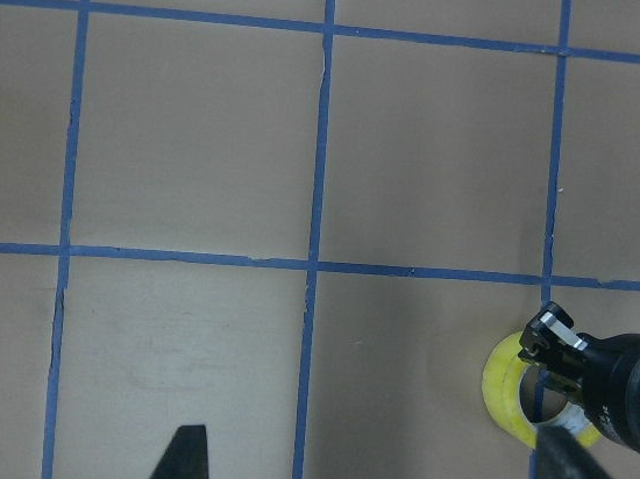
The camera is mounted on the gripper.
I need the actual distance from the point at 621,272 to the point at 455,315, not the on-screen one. 182 mm.
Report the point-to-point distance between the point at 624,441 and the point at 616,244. 287 mm.
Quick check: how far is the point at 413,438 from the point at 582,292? 230 mm.
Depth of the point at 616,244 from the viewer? 558 mm.
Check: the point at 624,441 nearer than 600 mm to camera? Yes.
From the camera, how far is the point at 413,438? 540 mm.
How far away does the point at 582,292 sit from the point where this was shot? 554 mm.
